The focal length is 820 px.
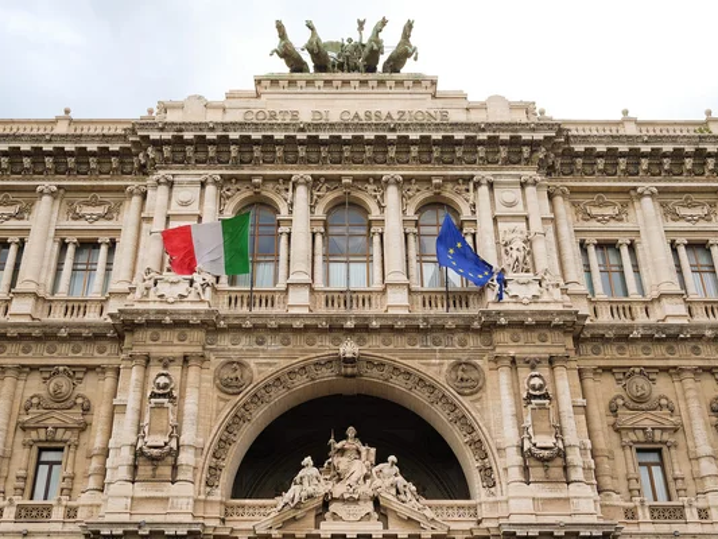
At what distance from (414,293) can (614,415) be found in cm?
657

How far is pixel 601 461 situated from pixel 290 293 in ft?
31.8

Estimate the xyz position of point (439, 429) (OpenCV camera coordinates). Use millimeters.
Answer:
(2233, 4409, 22650)

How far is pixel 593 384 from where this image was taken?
2323cm

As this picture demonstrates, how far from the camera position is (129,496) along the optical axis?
66.0 feet

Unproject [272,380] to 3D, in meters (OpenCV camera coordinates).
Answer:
(-2.35, 3.03, 22.35)

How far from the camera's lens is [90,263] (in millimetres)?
25606

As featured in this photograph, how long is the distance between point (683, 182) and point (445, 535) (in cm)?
1432

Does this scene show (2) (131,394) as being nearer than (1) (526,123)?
Yes

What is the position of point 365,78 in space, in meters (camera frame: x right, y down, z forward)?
(0.23, -6.56, 28.22)

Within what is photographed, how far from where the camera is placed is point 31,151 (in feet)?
86.3

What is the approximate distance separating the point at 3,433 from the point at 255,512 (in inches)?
290

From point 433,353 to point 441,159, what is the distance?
6.73m

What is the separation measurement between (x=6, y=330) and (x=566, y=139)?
18.1 meters

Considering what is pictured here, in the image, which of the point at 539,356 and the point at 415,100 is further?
the point at 415,100

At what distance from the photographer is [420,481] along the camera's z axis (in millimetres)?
24977

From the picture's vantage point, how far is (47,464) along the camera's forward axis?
2226 cm

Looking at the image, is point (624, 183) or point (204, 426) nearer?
point (204, 426)

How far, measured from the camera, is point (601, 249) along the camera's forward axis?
26.3m

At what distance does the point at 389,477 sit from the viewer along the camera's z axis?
69.3 ft

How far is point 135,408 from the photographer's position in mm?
21398
